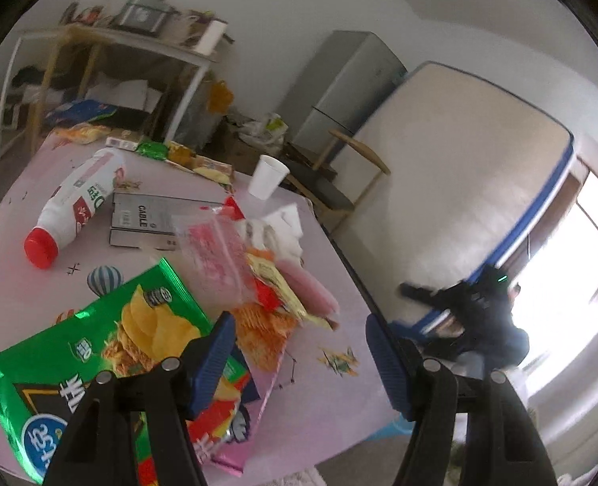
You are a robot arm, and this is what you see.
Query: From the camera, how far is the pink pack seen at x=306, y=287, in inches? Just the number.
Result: 9.4
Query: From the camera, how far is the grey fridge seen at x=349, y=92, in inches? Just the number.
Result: 65.8
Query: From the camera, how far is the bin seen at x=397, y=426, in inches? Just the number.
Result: 22.0
